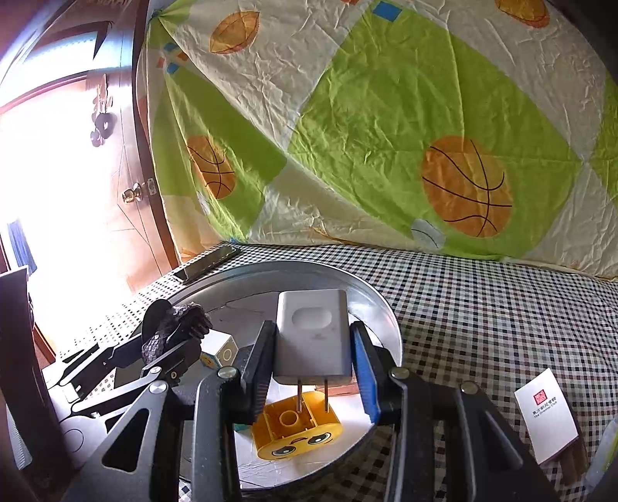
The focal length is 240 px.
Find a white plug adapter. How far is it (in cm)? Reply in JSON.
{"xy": [312, 353], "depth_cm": 10.2}
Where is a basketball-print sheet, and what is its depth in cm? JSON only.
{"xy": [455, 128], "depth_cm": 24.8}
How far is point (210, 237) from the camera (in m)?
0.617
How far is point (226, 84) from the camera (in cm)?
35.3
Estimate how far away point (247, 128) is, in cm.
40.8
